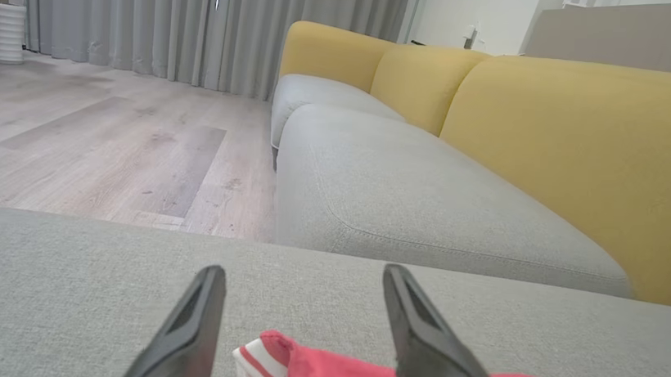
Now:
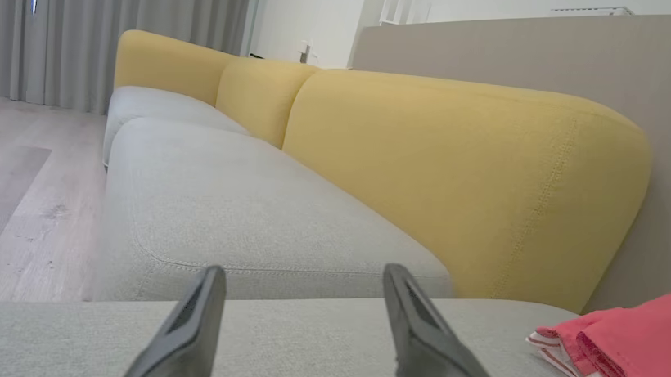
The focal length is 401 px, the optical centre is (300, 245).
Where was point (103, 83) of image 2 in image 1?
[268, 71]
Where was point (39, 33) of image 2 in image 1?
[219, 26]
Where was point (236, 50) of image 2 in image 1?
[393, 37]
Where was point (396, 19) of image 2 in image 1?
[583, 1]
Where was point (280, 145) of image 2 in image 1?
[438, 133]
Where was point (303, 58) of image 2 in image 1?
[467, 44]
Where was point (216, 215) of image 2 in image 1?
[395, 194]
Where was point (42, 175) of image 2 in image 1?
[220, 152]
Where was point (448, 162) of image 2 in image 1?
[639, 159]
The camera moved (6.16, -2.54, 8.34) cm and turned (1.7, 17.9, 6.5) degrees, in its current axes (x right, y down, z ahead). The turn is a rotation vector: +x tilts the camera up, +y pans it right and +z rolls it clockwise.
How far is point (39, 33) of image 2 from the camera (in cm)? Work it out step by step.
Match in image 1: (219, 26)
Lens distortion: too large to triangulate
Depth ≈ 278.9 cm
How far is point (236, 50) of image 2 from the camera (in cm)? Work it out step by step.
Match in image 1: (393, 37)
Lens distortion: small
Corrected for the turn = (393, 37) rotated by (-1.7, -17.9, -6.5) degrees = (243, 53)
Shift in x = 243 − 236 = 7 px, too small to triangulate
Depth ≈ 333.9 cm
